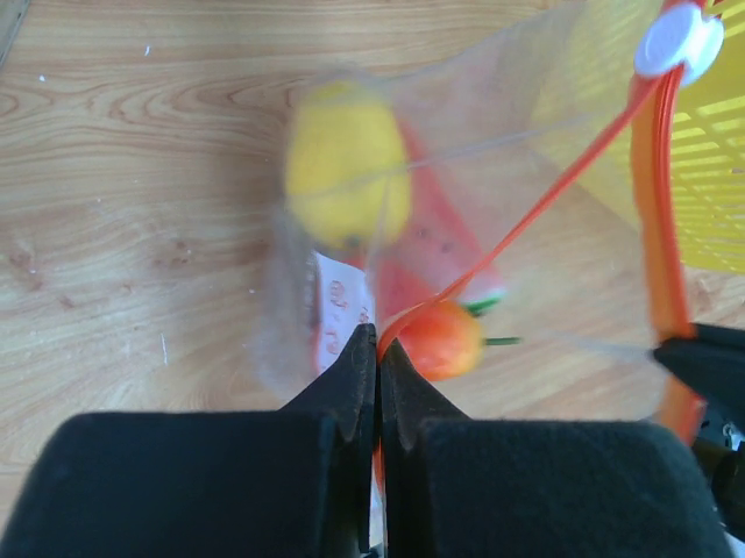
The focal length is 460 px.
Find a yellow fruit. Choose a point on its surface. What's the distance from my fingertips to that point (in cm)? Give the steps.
Where the fingertips would meet: at (377, 339), depth ≈ 14.9 cm
Yellow fruit: at (347, 186), depth ≈ 34.5 cm
Ahead = object depth − fingertip depth = 34.5 − 14.9 = 19.6 cm
Right of the fingertips ≈ -2.4 cm
Down from the fingertips ≈ -9.2 cm
Straight-line distance = √(ahead² + right² + down²) = √(19.6² + (-2.4)² + (-9.2)²) = 21.8 cm
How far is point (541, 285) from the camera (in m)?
0.430
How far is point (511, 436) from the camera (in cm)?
3.4
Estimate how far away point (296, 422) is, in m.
0.035
